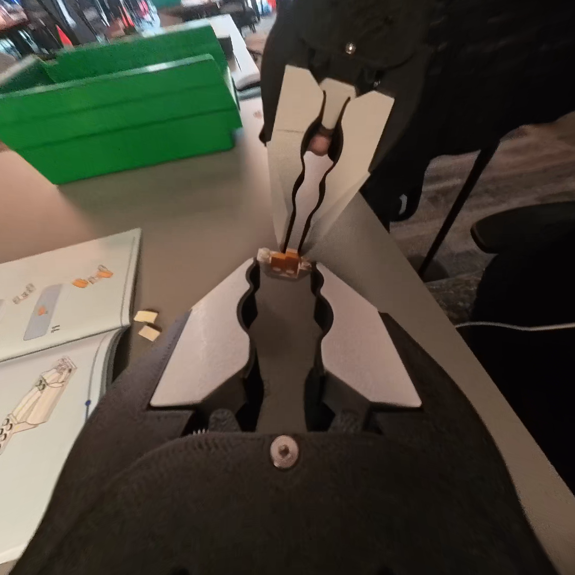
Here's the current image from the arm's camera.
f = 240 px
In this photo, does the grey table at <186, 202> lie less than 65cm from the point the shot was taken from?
Yes

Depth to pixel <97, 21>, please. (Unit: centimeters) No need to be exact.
Approximately 377cm.

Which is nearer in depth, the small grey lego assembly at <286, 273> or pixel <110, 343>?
Looks like the small grey lego assembly at <286, 273>.

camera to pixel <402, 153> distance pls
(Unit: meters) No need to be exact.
Depth: 0.38m.

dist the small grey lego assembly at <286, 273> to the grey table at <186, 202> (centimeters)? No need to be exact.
I get 22cm.

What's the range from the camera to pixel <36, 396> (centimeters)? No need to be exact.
Estimated at 15cm.

